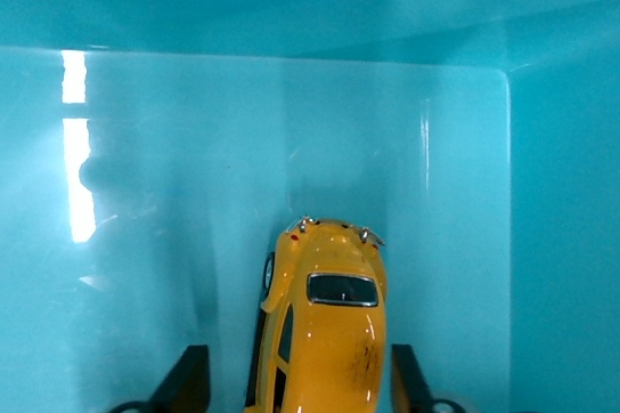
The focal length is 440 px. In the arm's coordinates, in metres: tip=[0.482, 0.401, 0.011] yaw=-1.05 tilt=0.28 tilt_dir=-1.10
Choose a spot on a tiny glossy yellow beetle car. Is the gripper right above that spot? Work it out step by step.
Tiny glossy yellow beetle car: pixel (321, 357)
Where the gripper would land: (299, 363)
Error right in the picture ≈ 0.003 m
Error up in the picture ≈ 0.012 m
Picture right, in the arm's axes = (cos(yaw), sin(yaw)) = (cos(-1.05), sin(-1.05)) = (0.498, -0.867)
Picture up, in the arm's axes = (-sin(yaw), cos(yaw)) = (0.867, 0.498)
Move = error right · picture right + error up · picture up = 0.003 · (0.498, -0.867) + 0.012 · (0.867, 0.498) = (0.012, 0.003) m
Target = tip + move = (0.482, 0.401) + (0.012, 0.003) = (0.494, 0.404) m
Distance to move = √(0.012² + 0.003²) = 0.012 m
Lined up (within 0.02 m)? 0.012 < 0.02, so yes
